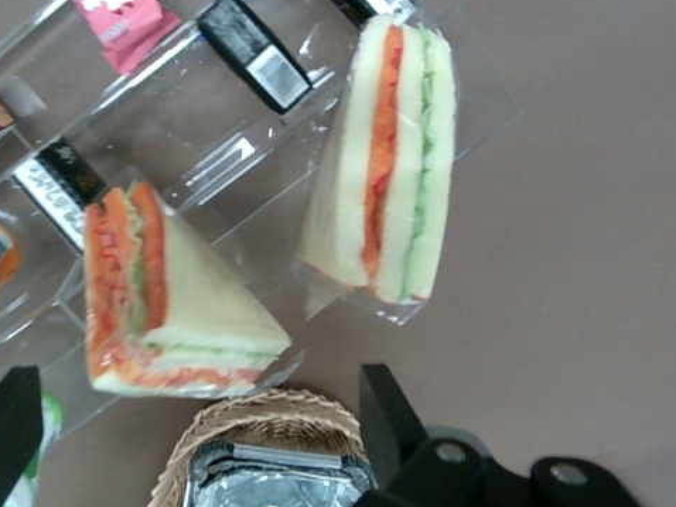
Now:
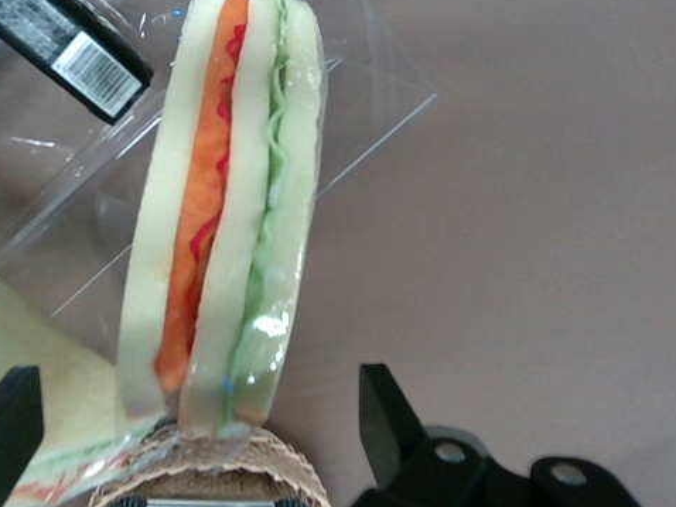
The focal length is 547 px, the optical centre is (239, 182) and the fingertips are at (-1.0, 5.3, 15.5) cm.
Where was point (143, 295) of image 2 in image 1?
[348, 214]
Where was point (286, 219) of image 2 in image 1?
[437, 177]
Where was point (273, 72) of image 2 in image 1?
[424, 81]
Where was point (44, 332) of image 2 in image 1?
[224, 264]
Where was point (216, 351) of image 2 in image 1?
[397, 253]
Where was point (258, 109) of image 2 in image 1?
[415, 104]
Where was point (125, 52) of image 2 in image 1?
[297, 62]
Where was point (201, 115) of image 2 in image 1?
[377, 105]
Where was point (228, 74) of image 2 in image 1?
[393, 79]
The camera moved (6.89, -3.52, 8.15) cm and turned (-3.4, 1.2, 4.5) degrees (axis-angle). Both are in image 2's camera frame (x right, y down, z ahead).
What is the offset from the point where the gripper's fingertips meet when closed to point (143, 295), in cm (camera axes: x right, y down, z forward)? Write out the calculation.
Same point in image 1: (348, 214)
Lens distortion: small
Without the rotation = (348, 214) rotated by (3.4, -1.2, -4.5) degrees = (337, 173)
Disparity in x = 337 - 143 = 194 px
Pixels from centre = 337 - 239 = 98 px
Depth = (focal length · move right - pixels from centre · move ahead) / disparity = (547 · 6.89 - 98 · 8.15) / 194 = (3768.83 - 798.7) / 194 = 2970.13 / 194 = 15.3 cm
Right of the camera = (x - centre x) · depth / focal length = (143 - 239) · 15.3 / 547 = -2.7 cm
Down from the camera = (y - centre y) · depth / focal length = (295 - 182) · 15.3 / 547 = 3.2 cm
Offset = (right, down, depth) - fingertips = (-2.7, 3.2, 15.3) - (-1.0, 5.3, 15.5) = (-1.7, -2.1, -0.2) cm
Between the fingers? no
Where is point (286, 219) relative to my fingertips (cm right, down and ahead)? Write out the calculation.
Same point in image 1: (437, 177)
Lens distortion: small
Without the rotation = (437, 177) rotated by (3.4, -1.2, -4.5) degrees = (422, 130)
Disparity in x = 422 - 286 = 136 px
Pixels from centre = 422 - 239 = 183 px
Depth = (focal length · move right - pixels from centre · move ahead) / disparity = (547 · 6.89 - 183 · 8.15) / 136 = (3768.83 - 1491.45) / 136 = 2277.38 / 136 = 16.7 cm
Right of the camera = (x - centre x) · depth / focal length = (286 - 239) · 16.7 / 547 = 1.4 cm
Down from the camera = (y - centre y) · depth / focal length = (219 - 182) · 16.7 / 547 = 1.1 cm
Offset = (right, down, depth) - fingertips = (1.4, 1.1, 16.7) - (-1.0, 5.3, 15.5) = (2.4, -4.2, 1.2) cm
Between the fingers? no
